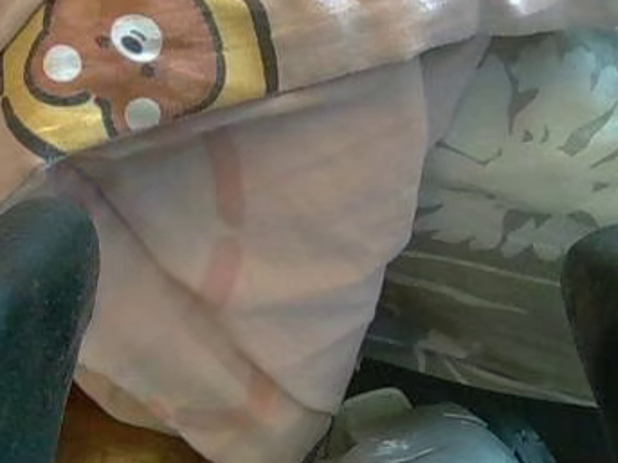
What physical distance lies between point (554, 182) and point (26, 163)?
18.1 centimetres

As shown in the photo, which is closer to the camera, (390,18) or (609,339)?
(609,339)

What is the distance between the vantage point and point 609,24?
225 mm

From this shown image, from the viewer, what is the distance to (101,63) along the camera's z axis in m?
0.178

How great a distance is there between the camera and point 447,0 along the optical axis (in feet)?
0.643

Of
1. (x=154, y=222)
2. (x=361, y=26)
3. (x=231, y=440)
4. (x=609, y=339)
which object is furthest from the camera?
(x=231, y=440)

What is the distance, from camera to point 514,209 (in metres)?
0.273

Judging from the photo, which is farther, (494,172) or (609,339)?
(494,172)

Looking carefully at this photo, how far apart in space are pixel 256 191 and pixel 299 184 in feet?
0.044

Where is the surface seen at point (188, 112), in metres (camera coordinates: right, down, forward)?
(-0.032, -0.031, 0.190)

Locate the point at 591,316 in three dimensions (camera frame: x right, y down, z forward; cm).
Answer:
(3.6, 1.1, 9.5)

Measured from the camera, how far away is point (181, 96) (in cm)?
18.7

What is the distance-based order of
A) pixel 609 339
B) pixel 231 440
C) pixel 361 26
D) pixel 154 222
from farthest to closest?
pixel 231 440 → pixel 154 222 → pixel 361 26 → pixel 609 339

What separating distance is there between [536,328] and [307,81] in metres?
0.194

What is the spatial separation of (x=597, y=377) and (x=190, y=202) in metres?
0.150

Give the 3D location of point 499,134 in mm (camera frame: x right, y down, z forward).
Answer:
(67, -35, 259)

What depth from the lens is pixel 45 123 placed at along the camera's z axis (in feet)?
0.572

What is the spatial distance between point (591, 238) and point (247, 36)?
0.119 m

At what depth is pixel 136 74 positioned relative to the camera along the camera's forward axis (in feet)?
0.595

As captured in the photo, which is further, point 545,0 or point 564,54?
point 564,54

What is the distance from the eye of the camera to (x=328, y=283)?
242 millimetres

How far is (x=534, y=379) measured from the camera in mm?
383
